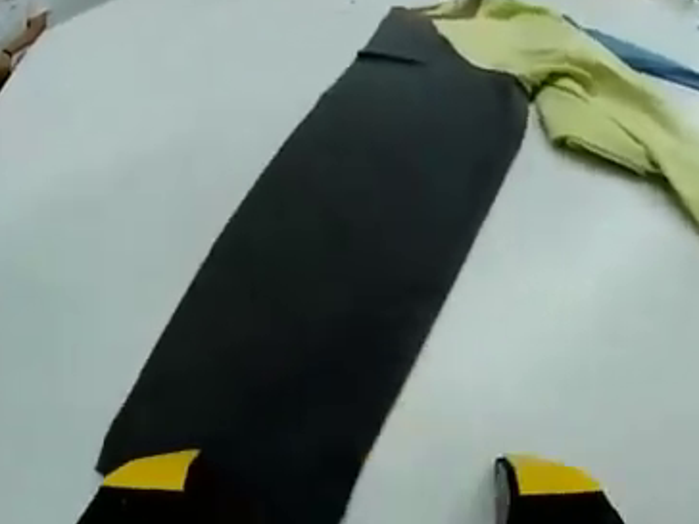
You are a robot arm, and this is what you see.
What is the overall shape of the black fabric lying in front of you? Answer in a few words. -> A long, flat strip
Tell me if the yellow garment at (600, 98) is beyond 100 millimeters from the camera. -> yes
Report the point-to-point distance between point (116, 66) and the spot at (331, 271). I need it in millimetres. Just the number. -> 372
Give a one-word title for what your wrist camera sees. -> Fabrics
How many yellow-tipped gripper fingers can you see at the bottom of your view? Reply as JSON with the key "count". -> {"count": 2}
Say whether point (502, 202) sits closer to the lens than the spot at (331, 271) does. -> no
